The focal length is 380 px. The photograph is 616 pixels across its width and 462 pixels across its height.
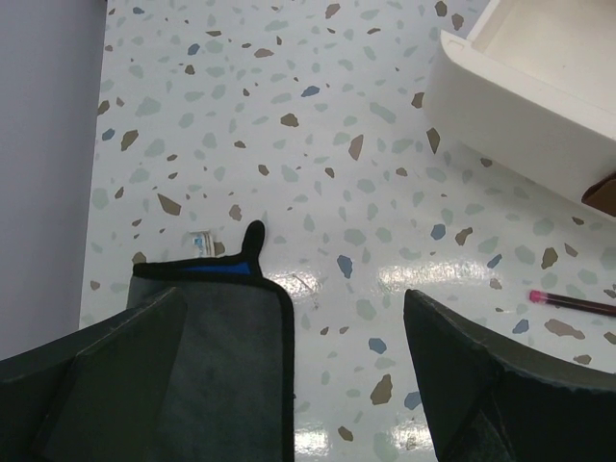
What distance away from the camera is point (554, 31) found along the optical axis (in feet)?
0.917

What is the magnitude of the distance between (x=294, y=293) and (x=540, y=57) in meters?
0.270

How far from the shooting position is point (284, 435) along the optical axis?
304 mm

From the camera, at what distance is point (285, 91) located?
1.274 ft

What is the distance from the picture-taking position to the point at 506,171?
34.4cm

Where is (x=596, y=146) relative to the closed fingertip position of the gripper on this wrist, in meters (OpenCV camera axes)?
(0.166, -0.073, 0.059)

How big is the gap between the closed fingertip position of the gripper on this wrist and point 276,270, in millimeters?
197

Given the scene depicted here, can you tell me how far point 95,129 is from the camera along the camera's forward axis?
1.324 feet

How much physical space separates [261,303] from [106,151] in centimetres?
23.6

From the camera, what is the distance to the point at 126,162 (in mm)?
387

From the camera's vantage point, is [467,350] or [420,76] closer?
[467,350]

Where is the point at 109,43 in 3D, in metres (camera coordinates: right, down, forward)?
(-0.236, -0.219, 0.427)

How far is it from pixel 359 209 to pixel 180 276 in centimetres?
17.4

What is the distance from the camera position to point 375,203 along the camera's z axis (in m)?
0.350

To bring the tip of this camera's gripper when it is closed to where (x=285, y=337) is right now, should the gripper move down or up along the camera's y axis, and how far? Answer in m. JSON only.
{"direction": "down", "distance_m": 0.065}

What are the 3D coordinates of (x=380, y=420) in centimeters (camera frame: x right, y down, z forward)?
(5.4, 15.2, 30.5)

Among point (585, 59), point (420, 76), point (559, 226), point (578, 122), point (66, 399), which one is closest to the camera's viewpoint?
point (66, 399)

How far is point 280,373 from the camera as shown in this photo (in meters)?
0.316

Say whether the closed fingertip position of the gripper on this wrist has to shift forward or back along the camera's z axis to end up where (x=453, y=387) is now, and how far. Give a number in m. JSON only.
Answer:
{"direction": "back", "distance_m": 0.052}

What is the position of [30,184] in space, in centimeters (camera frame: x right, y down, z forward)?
(-26.5, -4.6, 34.6)

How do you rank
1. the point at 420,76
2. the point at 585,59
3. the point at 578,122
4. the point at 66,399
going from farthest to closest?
1. the point at 420,76
2. the point at 585,59
3. the point at 578,122
4. the point at 66,399

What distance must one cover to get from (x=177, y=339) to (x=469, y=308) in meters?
0.259

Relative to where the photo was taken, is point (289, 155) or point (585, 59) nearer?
point (585, 59)

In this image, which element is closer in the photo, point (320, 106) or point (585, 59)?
point (585, 59)

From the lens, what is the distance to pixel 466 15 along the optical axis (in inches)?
15.32

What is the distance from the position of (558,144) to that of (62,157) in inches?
17.29

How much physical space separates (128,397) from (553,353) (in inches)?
12.75
